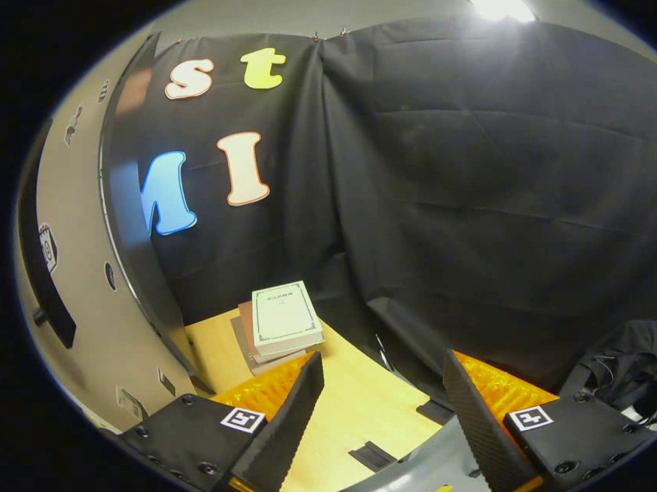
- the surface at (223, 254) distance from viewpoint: 854 mm
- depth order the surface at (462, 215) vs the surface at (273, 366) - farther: the surface at (462, 215)
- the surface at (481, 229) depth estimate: 641 mm
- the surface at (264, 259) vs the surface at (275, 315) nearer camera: the surface at (275, 315)
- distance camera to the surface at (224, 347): 651 mm
